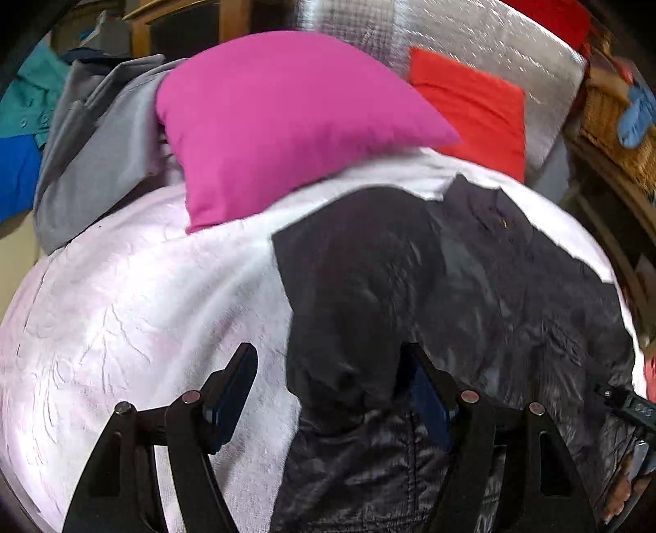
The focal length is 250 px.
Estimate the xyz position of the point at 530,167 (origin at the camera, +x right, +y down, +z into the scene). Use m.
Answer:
(0.770, -0.431, 0.648)

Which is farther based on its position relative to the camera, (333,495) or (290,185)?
(290,185)

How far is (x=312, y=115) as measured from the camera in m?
0.23

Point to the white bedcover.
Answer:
(122, 295)

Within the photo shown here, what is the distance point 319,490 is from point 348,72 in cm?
43.7

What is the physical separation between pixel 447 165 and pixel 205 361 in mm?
503

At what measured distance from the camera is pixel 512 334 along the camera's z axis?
0.614ft

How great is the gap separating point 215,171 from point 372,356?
23.5 centimetres

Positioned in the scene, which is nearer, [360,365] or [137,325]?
[360,365]

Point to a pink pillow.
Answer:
[279, 122]

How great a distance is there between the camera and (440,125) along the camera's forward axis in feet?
0.97

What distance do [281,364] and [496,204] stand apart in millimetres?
381

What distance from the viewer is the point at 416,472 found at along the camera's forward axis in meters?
0.12

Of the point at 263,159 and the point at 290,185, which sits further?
the point at 290,185

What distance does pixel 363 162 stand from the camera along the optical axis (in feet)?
1.18

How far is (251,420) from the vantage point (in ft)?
0.49

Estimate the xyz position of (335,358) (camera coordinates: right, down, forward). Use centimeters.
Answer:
(0.4, 3.9, 12.3)

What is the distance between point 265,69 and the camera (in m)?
0.23

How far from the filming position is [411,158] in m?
0.38
